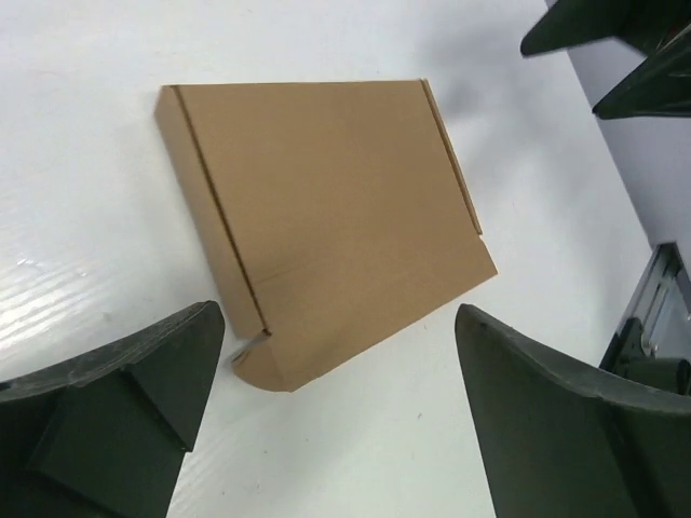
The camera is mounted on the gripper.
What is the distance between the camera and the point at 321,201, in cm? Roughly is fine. 24 centimetres
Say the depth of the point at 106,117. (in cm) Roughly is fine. 21 centimetres
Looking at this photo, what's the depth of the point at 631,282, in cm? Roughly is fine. 57 centimetres
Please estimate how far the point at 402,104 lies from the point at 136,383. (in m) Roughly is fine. 0.27 metres
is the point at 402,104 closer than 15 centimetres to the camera No
